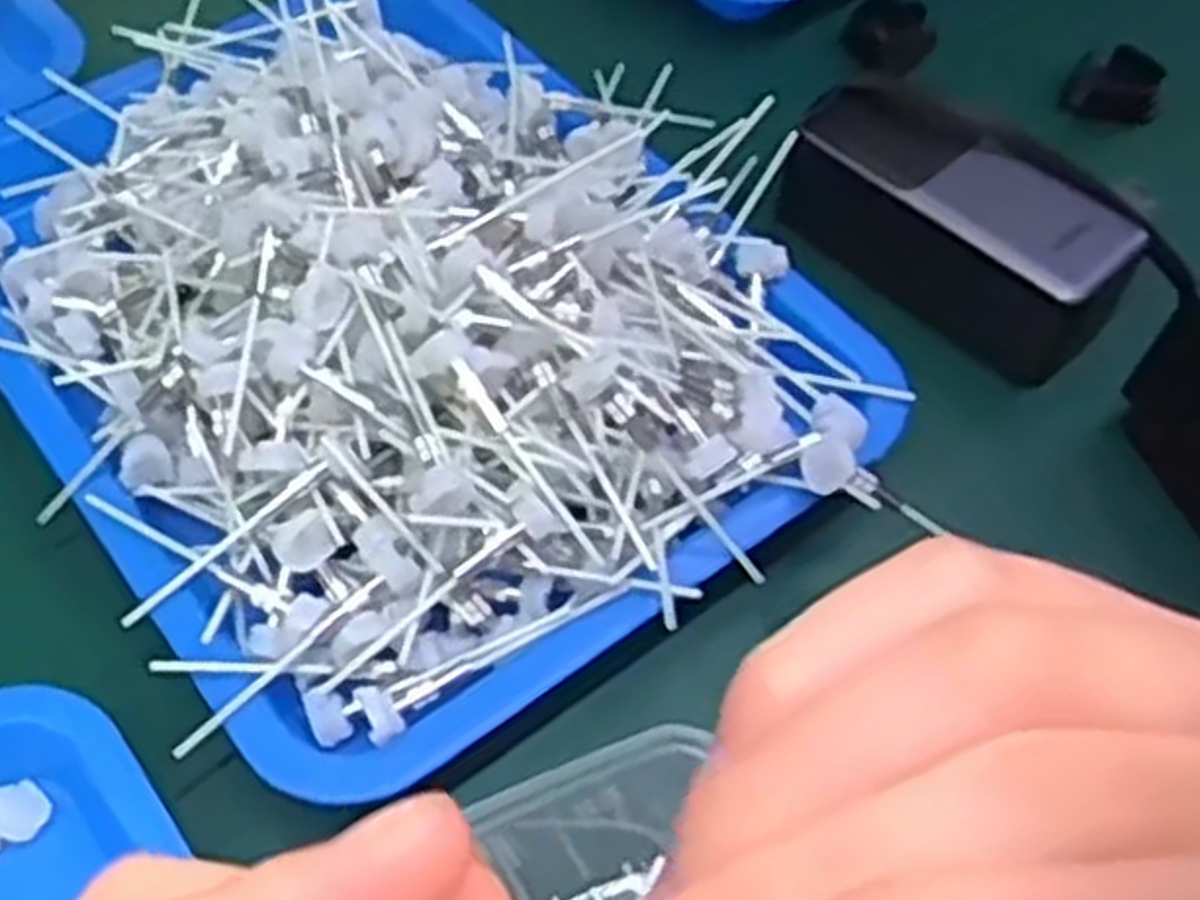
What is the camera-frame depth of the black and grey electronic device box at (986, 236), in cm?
52.1
